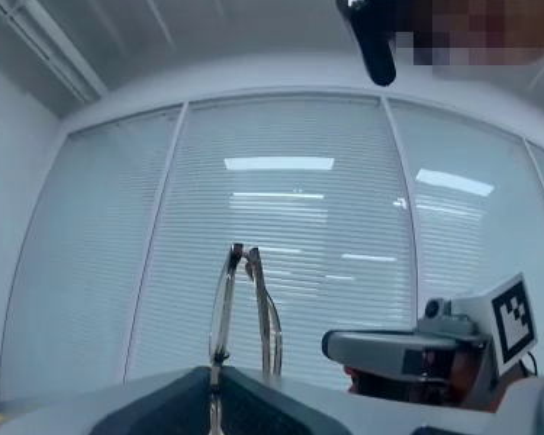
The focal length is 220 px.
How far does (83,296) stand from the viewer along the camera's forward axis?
0.74 m

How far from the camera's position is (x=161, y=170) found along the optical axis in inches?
40.58

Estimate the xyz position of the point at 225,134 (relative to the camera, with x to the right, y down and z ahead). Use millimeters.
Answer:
(-227, -444, 1127)

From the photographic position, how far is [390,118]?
3.679 feet

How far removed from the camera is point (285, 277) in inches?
31.46

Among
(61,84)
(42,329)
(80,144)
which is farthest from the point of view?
(61,84)

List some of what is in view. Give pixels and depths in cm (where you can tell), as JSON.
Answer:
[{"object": "slatted blinds", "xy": [328, 239], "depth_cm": 86.4}, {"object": "glasses", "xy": [221, 312]}]

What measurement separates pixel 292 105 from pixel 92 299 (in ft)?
4.74

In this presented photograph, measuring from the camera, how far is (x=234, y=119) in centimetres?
117.2

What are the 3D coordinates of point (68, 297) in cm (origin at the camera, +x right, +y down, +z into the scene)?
(-100.1, 37.4, 73.5)

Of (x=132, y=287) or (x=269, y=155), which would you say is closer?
(x=132, y=287)

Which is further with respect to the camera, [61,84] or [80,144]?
[61,84]

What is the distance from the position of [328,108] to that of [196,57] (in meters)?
1.13

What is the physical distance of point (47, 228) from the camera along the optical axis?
36.45 inches

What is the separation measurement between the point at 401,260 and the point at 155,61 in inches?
88.14

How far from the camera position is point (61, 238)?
88.7cm

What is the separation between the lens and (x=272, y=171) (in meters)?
1.01

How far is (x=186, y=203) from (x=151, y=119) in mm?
744
